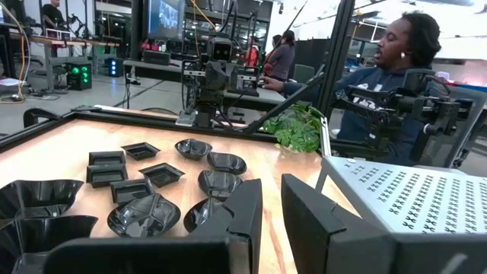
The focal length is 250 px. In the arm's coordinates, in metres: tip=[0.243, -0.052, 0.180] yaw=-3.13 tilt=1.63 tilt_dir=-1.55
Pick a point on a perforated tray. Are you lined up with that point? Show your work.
Perforated tray: pixel (415, 200)
Where the gripper would land if lowered vertically: below the image
Offset right in the image ≈ 0.141 m
Offset up in the image ≈ 0.082 m
Image right, in the arm's axes = (cos(yaw), sin(yaw)) = (cos(-3.13), sin(-3.13)) = (-1.000, -0.012)
Image up, in the arm's axes = (-sin(yaw), cos(yaw)) = (0.012, -1.000)
Move = offset right × image right + offset up × image up = 0.141 × (-1.000, -0.012) + 0.082 × (0.012, -1.000) = (-0.140, -0.084) m
Goal = tip + move = (0.243, -0.052) + (-0.140, -0.084) = (0.103, -0.136) m
Distance to move = √((-0.140)² + (-0.084)²) = 0.163 m
Lined up (within 0.02 m)? 0.163 ≥ 0.02, so no
